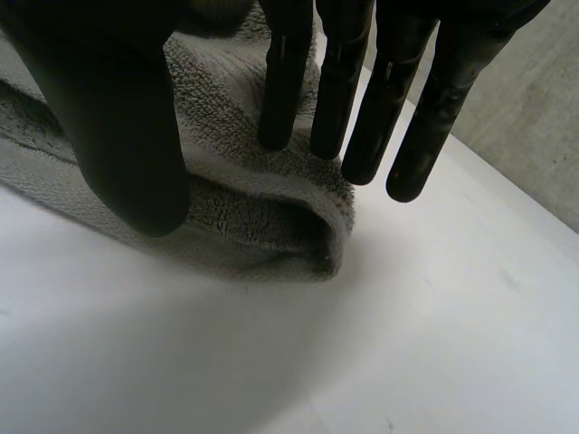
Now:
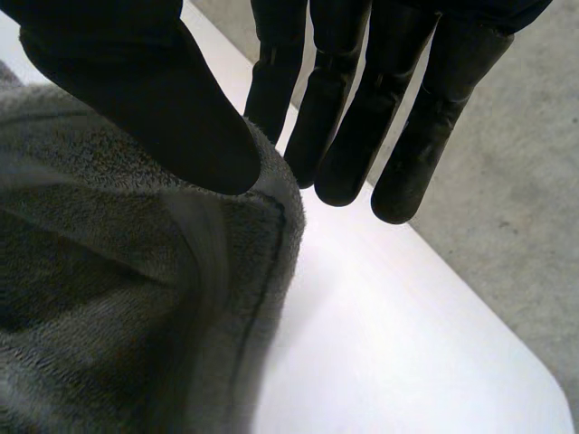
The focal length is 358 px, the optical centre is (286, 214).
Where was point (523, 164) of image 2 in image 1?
out of view
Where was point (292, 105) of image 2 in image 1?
[474, 152]
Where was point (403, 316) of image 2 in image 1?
out of view
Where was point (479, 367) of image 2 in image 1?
out of view
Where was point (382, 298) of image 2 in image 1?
out of view
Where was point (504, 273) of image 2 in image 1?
out of view
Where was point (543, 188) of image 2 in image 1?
out of view
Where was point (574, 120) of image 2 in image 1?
out of view
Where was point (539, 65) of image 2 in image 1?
out of view
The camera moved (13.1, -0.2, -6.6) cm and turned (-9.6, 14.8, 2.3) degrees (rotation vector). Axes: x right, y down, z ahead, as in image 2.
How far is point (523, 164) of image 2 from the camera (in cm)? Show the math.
In image 1: out of view, so can't triangulate
Depth ~ 50.3 cm
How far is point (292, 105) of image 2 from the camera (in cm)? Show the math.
In image 1: (474, 152)
Lens distortion: small
Without the rotation = (474, 152) rotated by (9.6, -14.8, -2.3) degrees = (370, 91)
Parallax in x = 370 - 292 = 78 px
Pixels from centre = 370 - 286 = 84 px
Depth = (focal length * move right - pixels from centre * move ahead) / parallax = (358 * 13.1 - 84 * (-6.6)) / 78 = (4689.8 - (-554.4)) / 78 = 5244.2 / 78 = 67.2 cm
